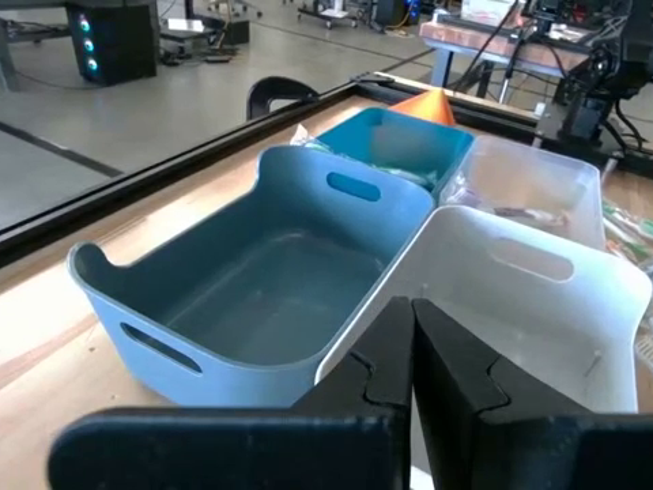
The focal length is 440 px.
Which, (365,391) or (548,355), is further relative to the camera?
(548,355)

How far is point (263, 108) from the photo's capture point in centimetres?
63.6

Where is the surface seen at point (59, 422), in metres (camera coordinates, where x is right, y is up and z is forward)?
(-0.137, -0.092, 0.238)

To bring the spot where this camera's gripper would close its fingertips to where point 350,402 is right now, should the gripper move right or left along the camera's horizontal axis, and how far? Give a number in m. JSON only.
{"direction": "left", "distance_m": 0.017}

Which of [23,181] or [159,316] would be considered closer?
[159,316]

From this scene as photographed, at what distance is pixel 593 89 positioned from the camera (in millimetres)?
572

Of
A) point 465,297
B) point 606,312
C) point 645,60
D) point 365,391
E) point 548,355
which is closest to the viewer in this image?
point 365,391

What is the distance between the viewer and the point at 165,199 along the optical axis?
1.405ft

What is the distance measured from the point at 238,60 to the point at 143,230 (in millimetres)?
4099

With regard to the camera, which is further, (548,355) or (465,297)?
(465,297)

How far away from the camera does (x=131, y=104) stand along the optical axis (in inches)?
117.00

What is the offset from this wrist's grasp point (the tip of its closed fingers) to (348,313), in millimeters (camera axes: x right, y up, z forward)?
(-4, -30, 210)

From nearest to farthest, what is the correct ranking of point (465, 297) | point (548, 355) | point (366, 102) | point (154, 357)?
point (154, 357) → point (548, 355) → point (465, 297) → point (366, 102)

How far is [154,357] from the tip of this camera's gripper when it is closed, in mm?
157

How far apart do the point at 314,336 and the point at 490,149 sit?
0.982 feet

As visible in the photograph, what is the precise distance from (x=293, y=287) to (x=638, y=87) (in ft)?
1.80

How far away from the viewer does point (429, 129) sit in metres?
0.48

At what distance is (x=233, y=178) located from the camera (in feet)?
1.55

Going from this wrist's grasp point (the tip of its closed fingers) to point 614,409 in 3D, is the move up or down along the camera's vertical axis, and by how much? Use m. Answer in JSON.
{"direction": "down", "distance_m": 0.065}

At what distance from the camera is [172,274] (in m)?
0.29

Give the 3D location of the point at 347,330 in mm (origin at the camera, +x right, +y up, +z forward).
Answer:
(10, -38, 198)

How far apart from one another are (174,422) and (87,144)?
2.74m

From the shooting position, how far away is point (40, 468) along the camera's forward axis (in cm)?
21.9

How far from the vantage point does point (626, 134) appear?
2.044 feet

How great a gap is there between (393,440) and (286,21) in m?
6.22

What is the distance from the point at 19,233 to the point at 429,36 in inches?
64.38

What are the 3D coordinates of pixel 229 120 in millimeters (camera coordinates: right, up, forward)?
(-620, 803, 2921)
